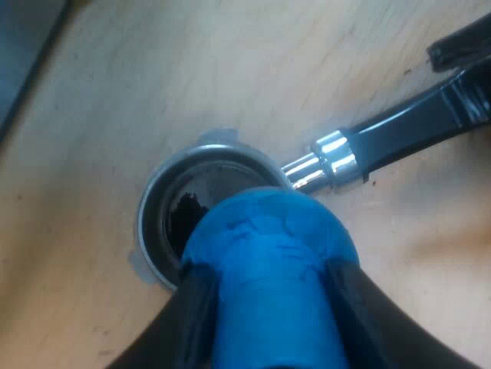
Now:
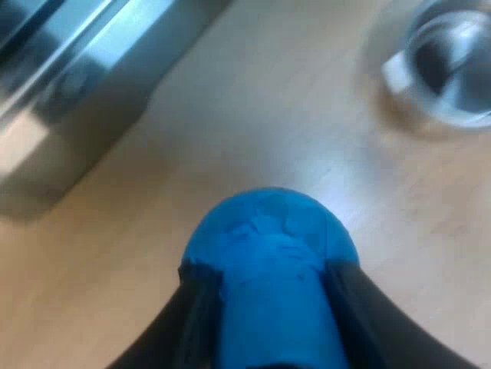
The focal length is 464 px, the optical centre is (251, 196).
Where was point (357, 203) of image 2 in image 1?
hidden
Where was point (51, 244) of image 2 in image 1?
out of view
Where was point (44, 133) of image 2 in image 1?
out of view
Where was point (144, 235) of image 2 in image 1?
out of view
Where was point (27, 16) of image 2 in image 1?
out of view
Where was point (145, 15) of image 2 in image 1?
out of view
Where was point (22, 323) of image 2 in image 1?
out of view
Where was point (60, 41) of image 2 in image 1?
out of view
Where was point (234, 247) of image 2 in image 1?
moved
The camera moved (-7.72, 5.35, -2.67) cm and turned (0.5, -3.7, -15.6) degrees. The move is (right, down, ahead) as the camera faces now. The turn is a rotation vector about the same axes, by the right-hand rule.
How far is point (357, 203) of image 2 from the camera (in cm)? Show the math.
In image 1: hidden, so can't triangulate
Depth by eye ≈ 23.2 cm
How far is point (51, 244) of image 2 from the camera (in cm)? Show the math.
In image 1: out of view, so can't triangulate
Depth by eye ≈ 22.4 cm
